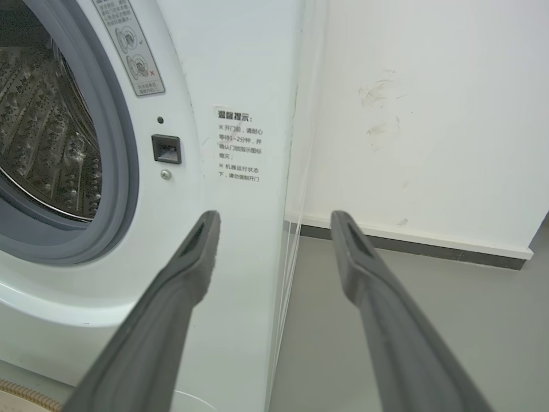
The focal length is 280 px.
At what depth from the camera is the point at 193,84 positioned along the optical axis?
0.569ft

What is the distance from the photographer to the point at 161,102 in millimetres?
204

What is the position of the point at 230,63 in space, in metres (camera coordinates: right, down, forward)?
(-0.026, -0.084, 0.164)

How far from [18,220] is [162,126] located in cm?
30.5

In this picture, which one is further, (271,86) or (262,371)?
(262,371)

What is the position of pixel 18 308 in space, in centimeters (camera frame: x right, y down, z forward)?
(-34.9, 13.9, 36.6)

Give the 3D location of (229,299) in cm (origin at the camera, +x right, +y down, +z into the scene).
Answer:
(-4.3, 8.9, 26.7)

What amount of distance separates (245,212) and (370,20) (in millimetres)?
647

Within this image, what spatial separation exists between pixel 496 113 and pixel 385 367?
2.739 ft

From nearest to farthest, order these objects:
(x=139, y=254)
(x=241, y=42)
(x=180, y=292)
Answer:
(x=180, y=292) < (x=241, y=42) < (x=139, y=254)

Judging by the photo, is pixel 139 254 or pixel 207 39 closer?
pixel 207 39

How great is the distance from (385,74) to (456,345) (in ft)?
2.10

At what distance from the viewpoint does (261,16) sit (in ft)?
0.49

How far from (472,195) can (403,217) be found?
0.611 feet

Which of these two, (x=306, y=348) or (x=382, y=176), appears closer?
(x=306, y=348)

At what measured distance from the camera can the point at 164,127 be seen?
0.703ft

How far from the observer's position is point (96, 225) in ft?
0.90

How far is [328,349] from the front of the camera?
60.2 centimetres

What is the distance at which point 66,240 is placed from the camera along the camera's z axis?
0.33 meters

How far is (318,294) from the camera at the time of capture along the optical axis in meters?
0.74

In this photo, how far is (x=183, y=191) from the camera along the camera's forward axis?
0.24m

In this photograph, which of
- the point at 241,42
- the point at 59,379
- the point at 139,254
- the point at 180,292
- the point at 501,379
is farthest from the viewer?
the point at 501,379

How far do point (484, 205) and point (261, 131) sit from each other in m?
0.84
